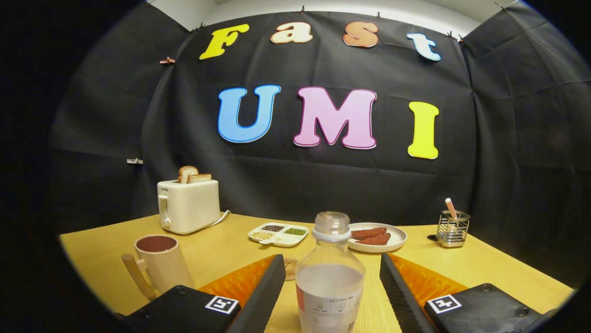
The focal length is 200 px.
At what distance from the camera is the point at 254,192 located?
2.684 ft

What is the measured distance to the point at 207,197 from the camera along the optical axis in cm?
57.5

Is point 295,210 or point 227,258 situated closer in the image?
point 227,258

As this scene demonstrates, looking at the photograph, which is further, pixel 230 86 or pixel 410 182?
pixel 230 86

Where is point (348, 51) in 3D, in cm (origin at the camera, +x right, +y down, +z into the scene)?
(22.1, -65.1, 78.6)

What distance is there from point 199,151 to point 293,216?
566 millimetres

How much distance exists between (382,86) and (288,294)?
2.921ft

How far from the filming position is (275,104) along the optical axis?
82.3cm

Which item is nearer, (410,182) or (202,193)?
(202,193)

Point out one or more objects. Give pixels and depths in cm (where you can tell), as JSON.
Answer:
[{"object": "wire holder", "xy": [452, 229]}, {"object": "bottle", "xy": [330, 288], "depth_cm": 12.1}, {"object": "mug", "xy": [160, 263]}, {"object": "divided dish", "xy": [278, 234], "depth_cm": 45.6}]

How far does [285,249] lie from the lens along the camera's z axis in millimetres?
390

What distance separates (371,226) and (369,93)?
2.020 ft

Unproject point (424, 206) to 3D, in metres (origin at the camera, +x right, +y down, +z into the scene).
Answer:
(0.532, 0.190, 0.681)

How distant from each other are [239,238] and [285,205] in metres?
0.342

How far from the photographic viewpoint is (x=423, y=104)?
2.308 ft

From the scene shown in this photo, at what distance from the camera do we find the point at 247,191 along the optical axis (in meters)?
0.824

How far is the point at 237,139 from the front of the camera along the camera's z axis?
845mm

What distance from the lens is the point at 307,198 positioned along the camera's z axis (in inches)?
30.46
